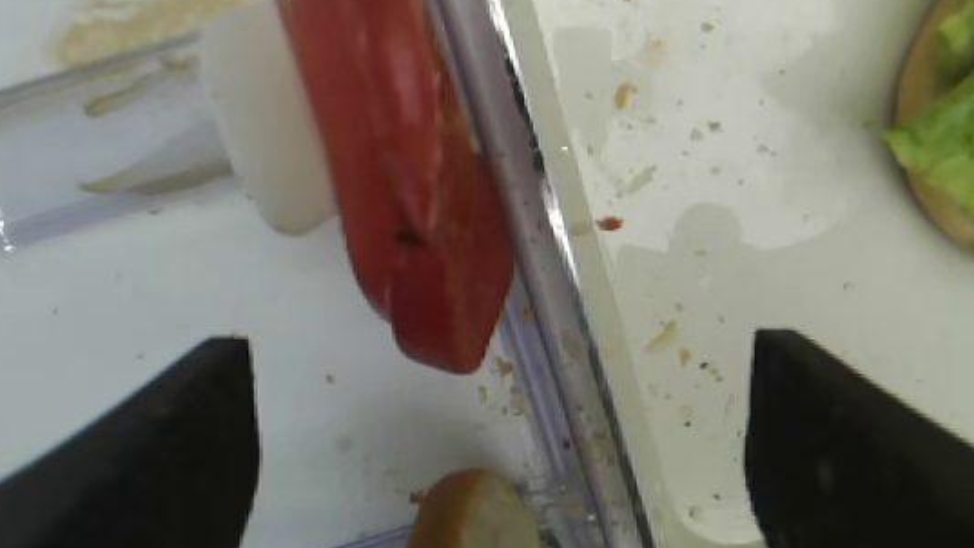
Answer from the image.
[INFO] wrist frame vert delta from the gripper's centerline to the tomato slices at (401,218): 0.5 in up.
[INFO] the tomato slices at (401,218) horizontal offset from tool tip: 0.7 in to the left.
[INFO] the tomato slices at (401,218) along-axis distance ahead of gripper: 1.4 in.
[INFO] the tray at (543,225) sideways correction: 0.4 in to the right.
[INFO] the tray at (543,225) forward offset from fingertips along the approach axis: 3.6 in.
